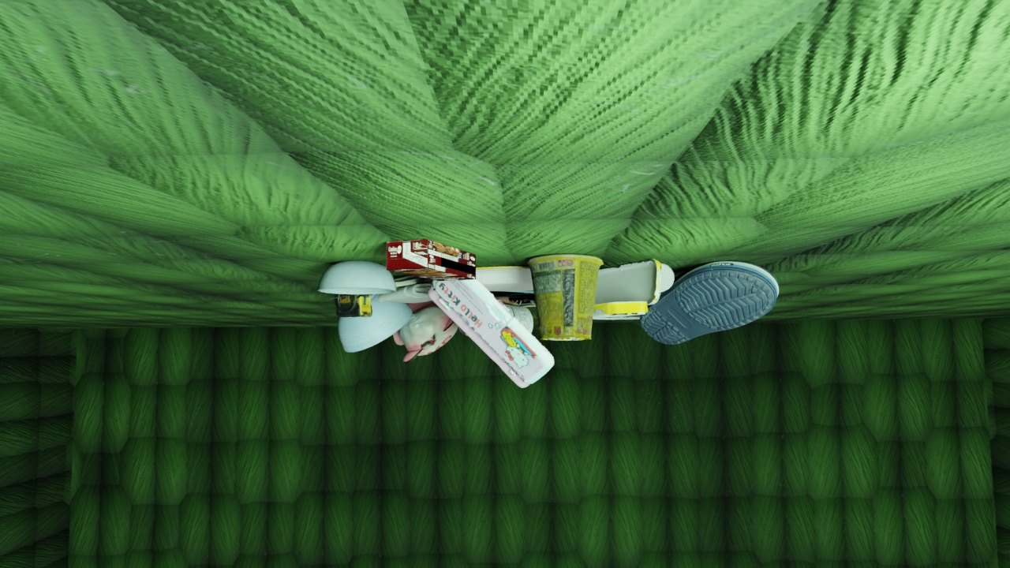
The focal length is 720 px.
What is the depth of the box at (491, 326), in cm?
99.9
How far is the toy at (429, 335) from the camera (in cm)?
145.0
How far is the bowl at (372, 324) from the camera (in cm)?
139.9
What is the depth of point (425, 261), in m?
0.850
